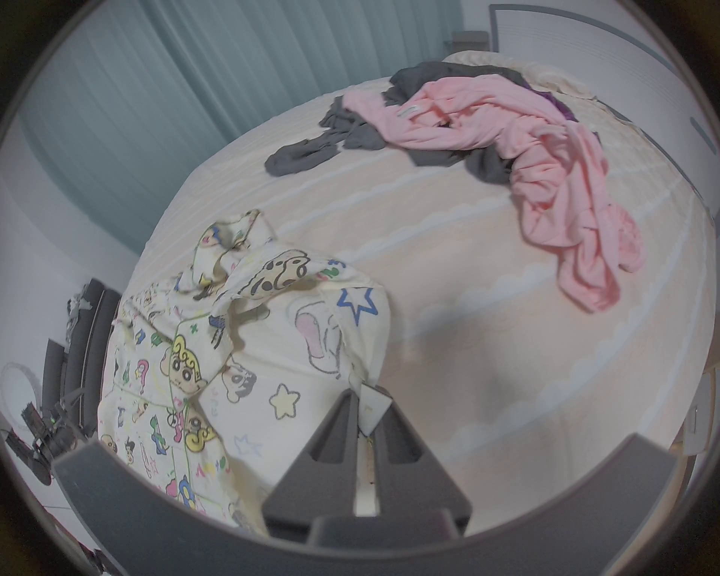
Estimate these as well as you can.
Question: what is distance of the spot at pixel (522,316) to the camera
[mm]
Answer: Estimated at 104 mm.

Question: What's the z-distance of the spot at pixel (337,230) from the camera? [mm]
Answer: Around 187 mm.

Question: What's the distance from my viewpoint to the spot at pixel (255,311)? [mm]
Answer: Somewhere near 133 mm.

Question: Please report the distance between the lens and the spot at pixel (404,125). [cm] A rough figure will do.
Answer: I'd estimate 20 cm.

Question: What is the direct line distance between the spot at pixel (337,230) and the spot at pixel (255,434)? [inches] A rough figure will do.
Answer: 7 in or so.

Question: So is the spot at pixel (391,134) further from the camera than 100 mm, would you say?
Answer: Yes

